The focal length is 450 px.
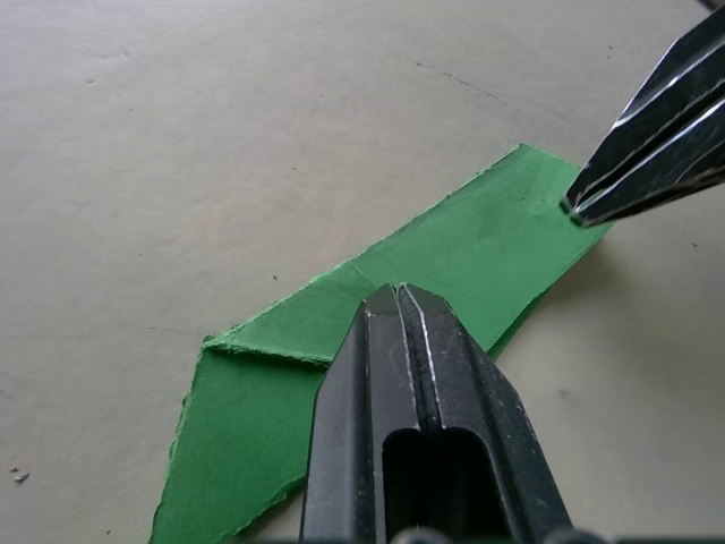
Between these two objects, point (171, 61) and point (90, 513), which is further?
point (171, 61)

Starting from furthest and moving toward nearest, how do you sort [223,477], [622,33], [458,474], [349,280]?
[622,33]
[349,280]
[223,477]
[458,474]

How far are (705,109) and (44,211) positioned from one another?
149 millimetres

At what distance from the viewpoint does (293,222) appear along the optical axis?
11.8 cm

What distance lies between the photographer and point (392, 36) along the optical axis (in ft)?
0.549

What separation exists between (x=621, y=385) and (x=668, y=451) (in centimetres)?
1.8

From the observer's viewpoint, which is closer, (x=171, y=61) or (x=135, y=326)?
(x=135, y=326)

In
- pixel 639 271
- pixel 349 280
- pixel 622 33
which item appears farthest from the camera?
pixel 622 33

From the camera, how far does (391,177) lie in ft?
0.438

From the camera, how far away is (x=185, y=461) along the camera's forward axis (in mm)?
82

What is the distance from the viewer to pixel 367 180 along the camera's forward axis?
131 millimetres

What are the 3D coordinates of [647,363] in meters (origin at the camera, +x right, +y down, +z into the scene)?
(0.076, 0.025, 0.117)

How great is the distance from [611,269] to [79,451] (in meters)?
0.140

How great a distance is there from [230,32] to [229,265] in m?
0.091

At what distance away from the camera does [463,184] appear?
0.452 ft

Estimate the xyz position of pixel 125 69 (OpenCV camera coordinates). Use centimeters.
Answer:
(-7.2, -6.1, 13.4)

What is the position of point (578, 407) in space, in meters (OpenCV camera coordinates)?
(0.052, 0.033, 0.107)

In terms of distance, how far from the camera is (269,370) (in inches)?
3.64

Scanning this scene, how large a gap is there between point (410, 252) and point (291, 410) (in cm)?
5.0

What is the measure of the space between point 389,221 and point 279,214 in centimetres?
3.0

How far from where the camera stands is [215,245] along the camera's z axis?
11.0 centimetres

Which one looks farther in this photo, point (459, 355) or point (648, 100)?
point (648, 100)

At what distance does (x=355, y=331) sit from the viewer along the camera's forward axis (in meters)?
0.082
